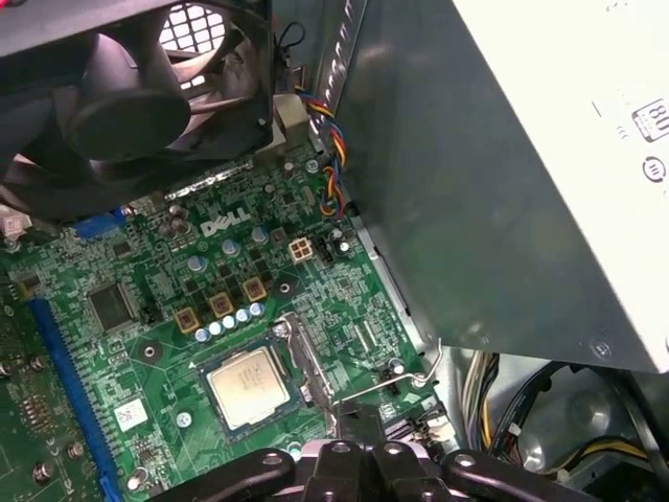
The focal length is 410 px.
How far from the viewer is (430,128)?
0.442ft

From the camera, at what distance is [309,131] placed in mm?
242

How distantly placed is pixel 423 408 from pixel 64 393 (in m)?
0.176

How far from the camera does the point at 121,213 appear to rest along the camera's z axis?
21.5cm

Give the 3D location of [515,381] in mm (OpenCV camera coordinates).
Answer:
(107, 74, 244)

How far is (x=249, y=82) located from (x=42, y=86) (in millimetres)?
66

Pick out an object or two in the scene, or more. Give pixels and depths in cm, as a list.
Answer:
- cpu (248, 388): 20.6 cm

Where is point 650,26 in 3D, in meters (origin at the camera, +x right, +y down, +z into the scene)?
(0.081, -0.059, 0.106)

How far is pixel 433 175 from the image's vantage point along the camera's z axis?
146 millimetres

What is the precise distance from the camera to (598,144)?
0.322 feet

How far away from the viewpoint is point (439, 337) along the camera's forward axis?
0.694 feet

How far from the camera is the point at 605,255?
3.69 inches

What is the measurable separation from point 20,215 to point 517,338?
0.218 metres

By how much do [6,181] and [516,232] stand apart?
0.157 metres

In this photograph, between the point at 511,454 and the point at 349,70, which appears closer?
the point at 349,70

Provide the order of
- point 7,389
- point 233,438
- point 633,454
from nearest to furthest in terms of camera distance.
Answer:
point 7,389, point 233,438, point 633,454

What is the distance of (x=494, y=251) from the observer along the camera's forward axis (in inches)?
5.16

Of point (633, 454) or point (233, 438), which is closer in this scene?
point (233, 438)
